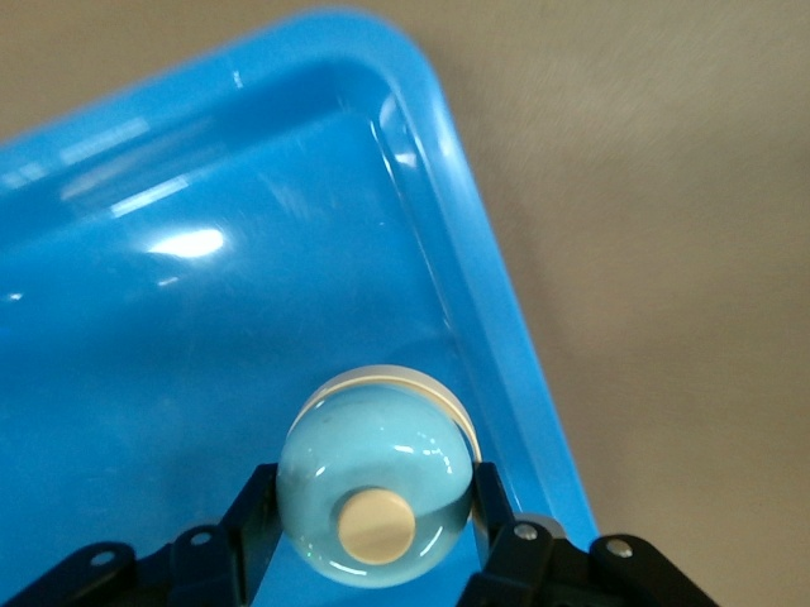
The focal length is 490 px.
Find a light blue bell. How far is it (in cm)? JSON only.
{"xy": [392, 443], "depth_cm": 12.8}
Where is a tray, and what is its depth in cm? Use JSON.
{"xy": [190, 316], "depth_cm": 20.0}
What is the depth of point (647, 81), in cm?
18.2
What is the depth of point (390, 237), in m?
0.192
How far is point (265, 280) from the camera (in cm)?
19.6
